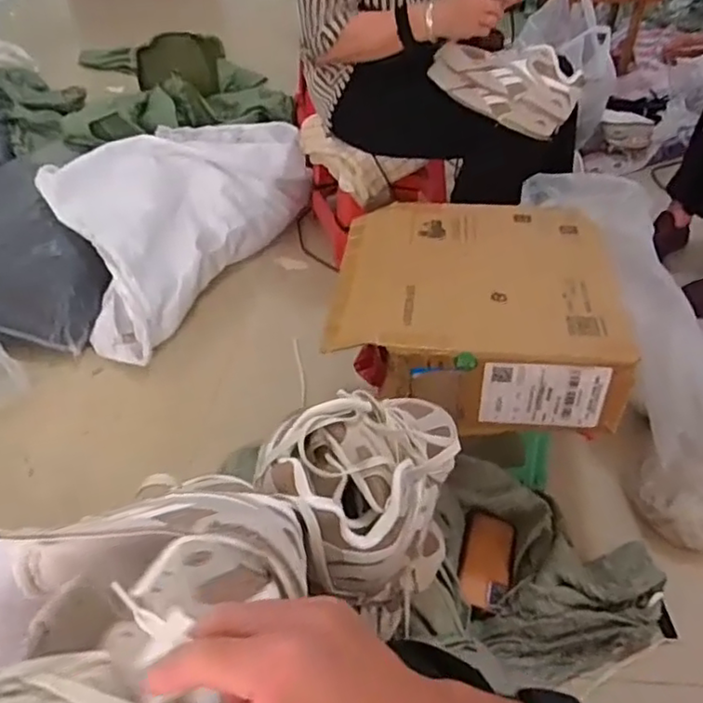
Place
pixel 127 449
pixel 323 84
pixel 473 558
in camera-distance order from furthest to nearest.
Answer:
pixel 323 84 > pixel 127 449 > pixel 473 558

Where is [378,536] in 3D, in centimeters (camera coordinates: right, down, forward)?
(2.1, 14.1, 47.7)

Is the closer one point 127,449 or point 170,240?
point 127,449

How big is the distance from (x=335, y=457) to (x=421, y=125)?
3.099 feet

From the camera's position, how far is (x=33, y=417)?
3.950ft

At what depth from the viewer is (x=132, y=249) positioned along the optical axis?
136.1 centimetres

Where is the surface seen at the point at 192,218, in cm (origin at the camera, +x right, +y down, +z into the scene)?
(-35.2, -29.7, 143.8)

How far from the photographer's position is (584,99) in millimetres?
1981

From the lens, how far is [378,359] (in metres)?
0.820

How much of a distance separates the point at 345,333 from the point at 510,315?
215mm

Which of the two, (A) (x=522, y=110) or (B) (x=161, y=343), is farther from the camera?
(B) (x=161, y=343)

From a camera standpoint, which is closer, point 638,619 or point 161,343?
point 638,619

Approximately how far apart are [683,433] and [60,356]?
3.791ft

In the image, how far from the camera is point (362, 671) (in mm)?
251

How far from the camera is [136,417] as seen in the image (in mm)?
1195

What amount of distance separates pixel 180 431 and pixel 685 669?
885 mm

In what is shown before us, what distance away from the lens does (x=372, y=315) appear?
0.817 meters

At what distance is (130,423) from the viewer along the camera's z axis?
46.55 inches

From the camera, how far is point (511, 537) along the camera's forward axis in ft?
3.028

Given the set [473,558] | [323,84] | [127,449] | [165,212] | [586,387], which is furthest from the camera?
[165,212]

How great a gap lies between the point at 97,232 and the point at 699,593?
1.290 m

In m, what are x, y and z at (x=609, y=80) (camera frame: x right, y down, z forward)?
(0.779, -0.816, 1.869)

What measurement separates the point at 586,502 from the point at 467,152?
2.300 feet
